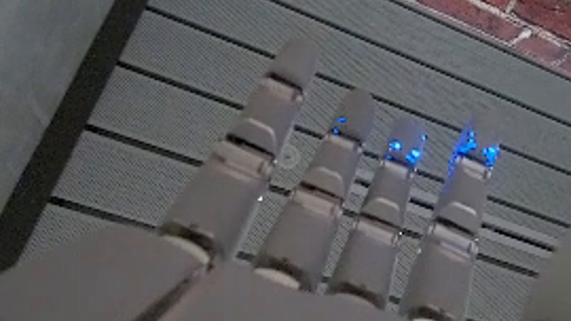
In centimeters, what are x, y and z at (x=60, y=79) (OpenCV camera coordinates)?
(-54.9, -18.7, 138.3)

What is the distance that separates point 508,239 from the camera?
1.39 meters

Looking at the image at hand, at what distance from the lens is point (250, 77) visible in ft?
4.97

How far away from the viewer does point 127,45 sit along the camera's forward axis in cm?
150.9

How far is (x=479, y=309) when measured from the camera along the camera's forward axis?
51.94 inches

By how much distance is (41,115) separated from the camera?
1354 mm

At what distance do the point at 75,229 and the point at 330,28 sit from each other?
36.21 inches

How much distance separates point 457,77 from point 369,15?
14.44 inches

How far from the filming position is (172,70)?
1.50m

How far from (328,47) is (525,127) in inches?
28.51

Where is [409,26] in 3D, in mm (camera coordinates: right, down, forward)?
(443, -439, 1631)

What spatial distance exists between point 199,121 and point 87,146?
0.28 metres

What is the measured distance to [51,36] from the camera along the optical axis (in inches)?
50.67

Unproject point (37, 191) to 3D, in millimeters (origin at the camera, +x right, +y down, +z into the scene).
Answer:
(-590, 76, 1340)

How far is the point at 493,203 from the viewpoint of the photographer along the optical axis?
1.42 meters

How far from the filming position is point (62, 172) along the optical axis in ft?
4.47
